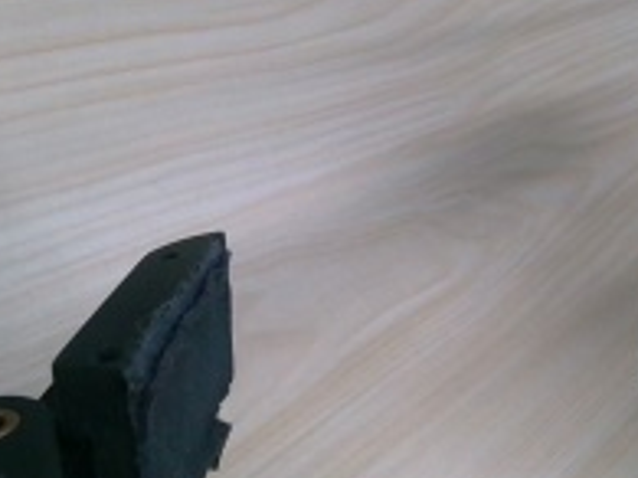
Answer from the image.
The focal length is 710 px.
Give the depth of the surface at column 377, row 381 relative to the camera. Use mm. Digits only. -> 257
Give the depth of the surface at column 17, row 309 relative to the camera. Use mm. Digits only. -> 216
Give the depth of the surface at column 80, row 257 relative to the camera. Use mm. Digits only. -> 231
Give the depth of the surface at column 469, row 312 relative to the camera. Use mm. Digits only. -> 289
